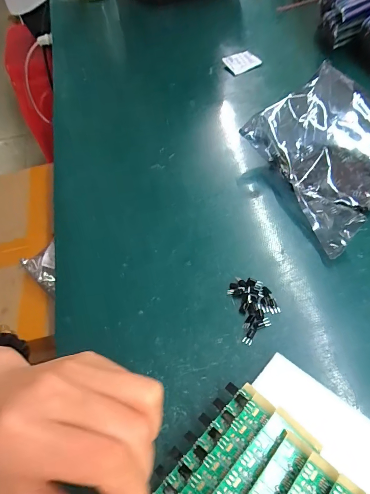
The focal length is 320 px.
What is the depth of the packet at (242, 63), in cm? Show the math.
Edges: (225, 68), (259, 58)
Physical size ≈ 4.3 cm
Apparent size = √((259 - 225)² + (68 - 58)²) = 35 px
Distance from the camera = focal length · physical size / apparent size = 320 · 4.3 / 35 = 39.3 cm
